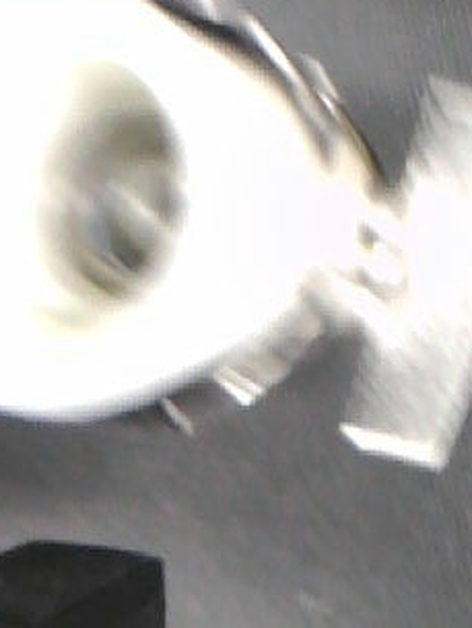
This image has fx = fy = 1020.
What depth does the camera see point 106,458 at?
~8.5 inches
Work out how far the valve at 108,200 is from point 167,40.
~2.1 inches
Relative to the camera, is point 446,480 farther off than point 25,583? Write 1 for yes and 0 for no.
1
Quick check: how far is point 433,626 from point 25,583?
~3.9 inches
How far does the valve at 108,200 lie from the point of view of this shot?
~7.4 inches
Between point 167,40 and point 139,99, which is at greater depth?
Point 139,99
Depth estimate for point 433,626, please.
~7.9 inches
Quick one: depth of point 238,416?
~8.2 inches
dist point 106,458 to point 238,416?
~1.1 inches
